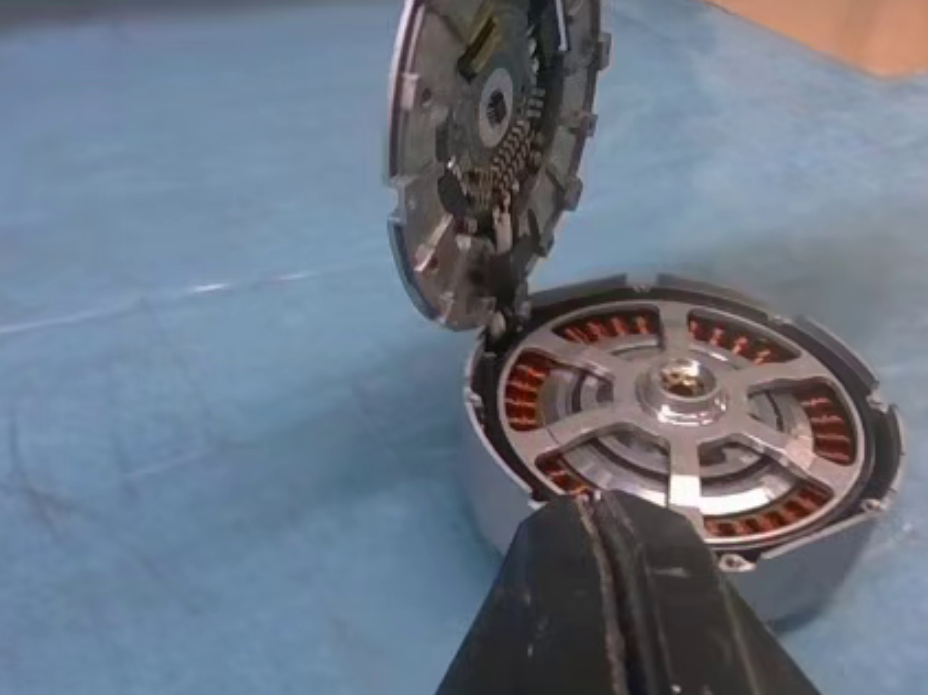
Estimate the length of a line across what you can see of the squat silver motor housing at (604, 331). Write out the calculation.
Actual span ≈ 13.6 cm
Endpoints: (407, 7), (780, 622)
Span in the image = √((780 - 407)² + (622 - 7)²) = 719 px
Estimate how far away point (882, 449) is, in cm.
18.0
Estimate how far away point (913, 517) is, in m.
0.21
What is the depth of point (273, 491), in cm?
20.4
